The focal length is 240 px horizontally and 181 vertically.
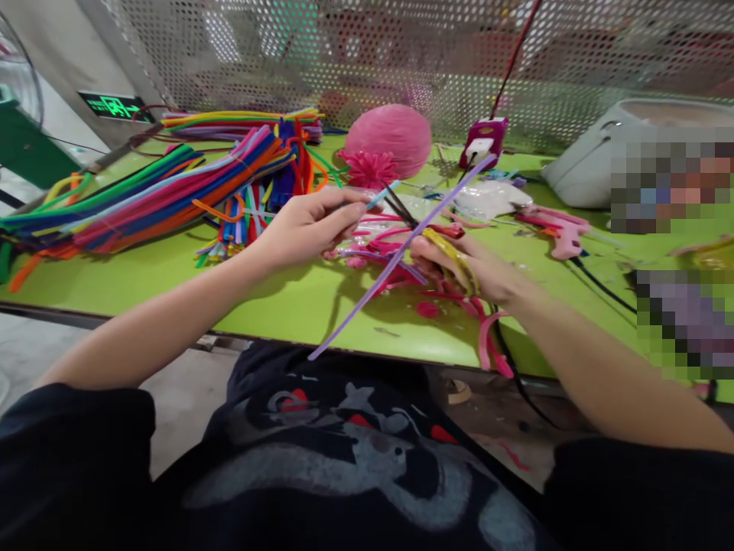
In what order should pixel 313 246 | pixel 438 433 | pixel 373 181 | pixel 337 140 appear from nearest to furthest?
pixel 313 246 < pixel 438 433 < pixel 373 181 < pixel 337 140

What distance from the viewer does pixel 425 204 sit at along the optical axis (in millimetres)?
421

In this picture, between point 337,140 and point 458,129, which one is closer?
point 337,140

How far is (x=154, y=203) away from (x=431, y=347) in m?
0.400

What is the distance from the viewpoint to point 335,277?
0.301 m

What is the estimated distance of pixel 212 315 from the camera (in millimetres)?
204

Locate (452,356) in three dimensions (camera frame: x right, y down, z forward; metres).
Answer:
(0.086, 0.111, 0.261)

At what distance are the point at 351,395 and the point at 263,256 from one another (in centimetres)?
25.4

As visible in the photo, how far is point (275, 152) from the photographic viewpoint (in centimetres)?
32.3

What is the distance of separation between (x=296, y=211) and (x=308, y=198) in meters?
0.018

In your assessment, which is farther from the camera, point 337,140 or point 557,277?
point 337,140

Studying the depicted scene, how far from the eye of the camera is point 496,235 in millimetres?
407

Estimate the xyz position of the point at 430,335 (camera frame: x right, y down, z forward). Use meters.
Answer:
(0.067, 0.087, 0.273)

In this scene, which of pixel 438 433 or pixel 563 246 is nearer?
pixel 438 433

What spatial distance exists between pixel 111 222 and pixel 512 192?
0.584 meters

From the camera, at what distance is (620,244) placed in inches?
17.36

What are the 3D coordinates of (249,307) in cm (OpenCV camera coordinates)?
(-13.6, 4.9, 26.0)

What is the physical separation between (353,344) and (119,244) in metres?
0.330

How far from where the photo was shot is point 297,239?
197 millimetres

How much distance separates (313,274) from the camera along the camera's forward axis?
0.298 m

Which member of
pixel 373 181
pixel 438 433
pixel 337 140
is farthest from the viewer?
pixel 337 140

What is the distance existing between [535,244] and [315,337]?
37.7 centimetres

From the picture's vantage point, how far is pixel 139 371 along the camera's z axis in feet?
0.586
